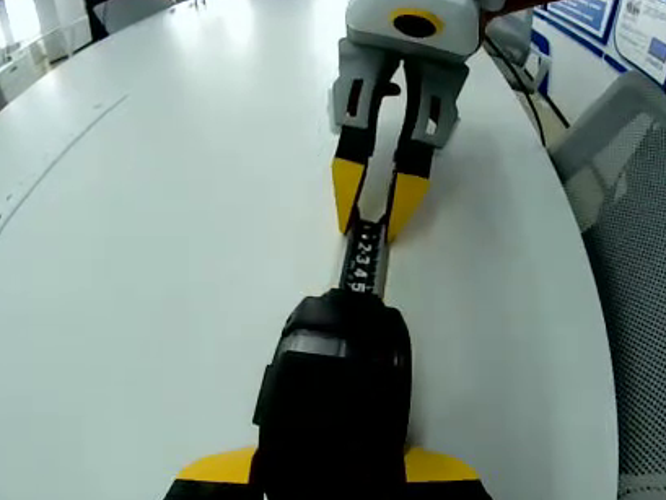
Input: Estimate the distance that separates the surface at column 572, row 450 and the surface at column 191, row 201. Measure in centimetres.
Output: The distance of the surface at column 572, row 450 from the surface at column 191, row 201 is about 33.8 centimetres.
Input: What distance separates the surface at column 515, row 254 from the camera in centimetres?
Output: The depth of the surface at column 515, row 254 is 24.3 centimetres.
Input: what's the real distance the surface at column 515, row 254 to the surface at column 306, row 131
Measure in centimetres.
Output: The straight-line distance between the surface at column 515, row 254 and the surface at column 306, row 131 is 23.0 centimetres.
